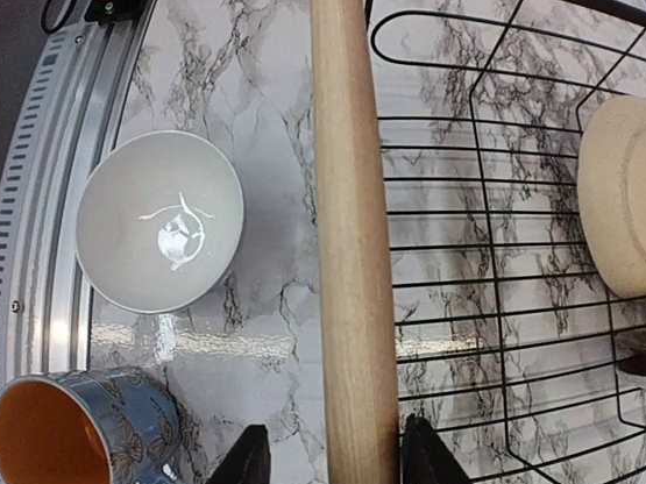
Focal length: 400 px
Left or right of the gripper: the speckled cream plate at pixel <643, 193>? I'd say right.
Left or right of the gripper: the white bowl at pixel <162, 203>? I'd say left.
how far till the fingertips are even with the speckled cream plate at pixel <643, 193>
Answer in centimetres. Still 19.3 cm.
